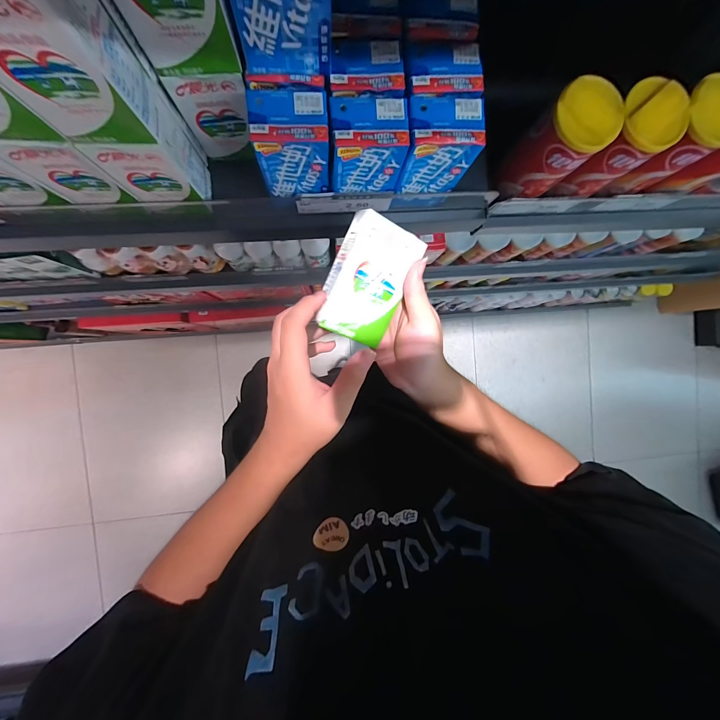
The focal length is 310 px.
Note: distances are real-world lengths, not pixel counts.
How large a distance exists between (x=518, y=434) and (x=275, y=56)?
0.40 metres

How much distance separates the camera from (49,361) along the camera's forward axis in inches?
54.64

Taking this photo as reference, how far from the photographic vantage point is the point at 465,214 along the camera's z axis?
388 millimetres

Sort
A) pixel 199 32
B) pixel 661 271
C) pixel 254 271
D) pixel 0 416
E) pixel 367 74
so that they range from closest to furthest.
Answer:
pixel 199 32 < pixel 367 74 < pixel 254 271 < pixel 661 271 < pixel 0 416

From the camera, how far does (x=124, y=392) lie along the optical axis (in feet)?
4.86

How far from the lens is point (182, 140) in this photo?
27.7cm

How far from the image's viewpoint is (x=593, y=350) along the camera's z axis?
1614 millimetres

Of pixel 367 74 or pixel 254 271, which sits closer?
pixel 367 74

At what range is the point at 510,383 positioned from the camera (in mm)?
1550

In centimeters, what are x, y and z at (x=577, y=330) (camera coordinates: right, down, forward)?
(113.5, -15.2, 160.2)

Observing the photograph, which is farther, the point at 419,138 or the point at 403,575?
the point at 419,138

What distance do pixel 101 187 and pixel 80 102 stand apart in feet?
0.37

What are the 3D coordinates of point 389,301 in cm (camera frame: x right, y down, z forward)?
(2.7, -5.4, 28.1)

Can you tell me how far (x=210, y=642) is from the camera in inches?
7.27

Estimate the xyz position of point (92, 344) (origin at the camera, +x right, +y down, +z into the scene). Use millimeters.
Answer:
(-1220, -70, 1399)

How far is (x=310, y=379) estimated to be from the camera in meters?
0.26

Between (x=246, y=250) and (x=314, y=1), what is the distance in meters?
0.37

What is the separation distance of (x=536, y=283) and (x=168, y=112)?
111.1 centimetres

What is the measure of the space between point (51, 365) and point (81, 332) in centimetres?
45.5

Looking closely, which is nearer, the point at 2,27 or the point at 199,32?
the point at 2,27

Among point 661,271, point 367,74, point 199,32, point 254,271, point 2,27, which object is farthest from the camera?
point 661,271

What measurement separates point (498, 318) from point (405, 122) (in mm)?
1496

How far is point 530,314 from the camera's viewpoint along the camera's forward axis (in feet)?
5.13
